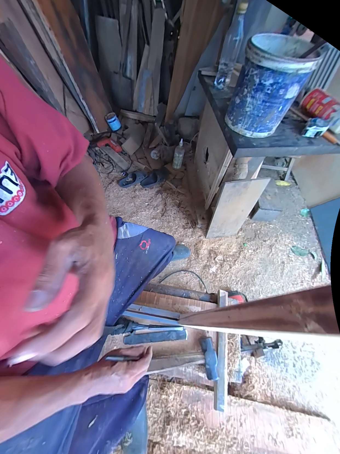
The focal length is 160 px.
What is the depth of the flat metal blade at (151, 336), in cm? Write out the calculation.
Opposite edges: (123, 339), (187, 334)
Physical size ≈ 21.2 cm
Apparent size = √((187 - 123)² + (339 - 334)²) = 64 px
Distance from the camera = focal length × physical size / apparent size = 160 × 21.2 / 64 = 53.0 cm
